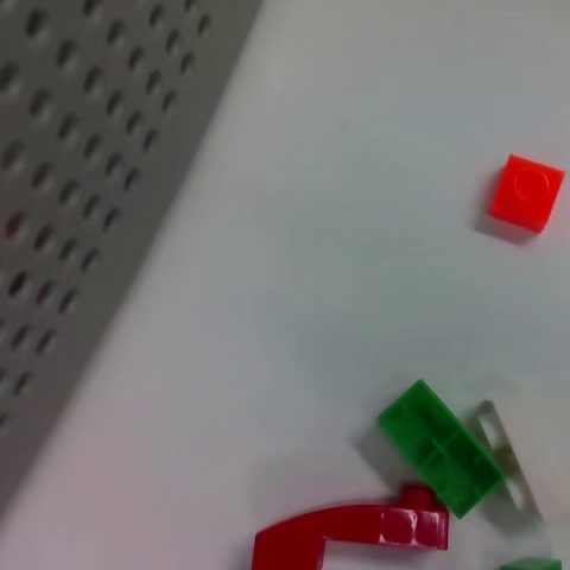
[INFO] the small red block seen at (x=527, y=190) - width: 1.6 cm
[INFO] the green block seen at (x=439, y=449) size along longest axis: 3.2 cm
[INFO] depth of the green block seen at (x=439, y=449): 18.2 cm
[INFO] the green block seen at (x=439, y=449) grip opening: 1.7 cm
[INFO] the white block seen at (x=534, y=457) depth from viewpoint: 17.7 cm
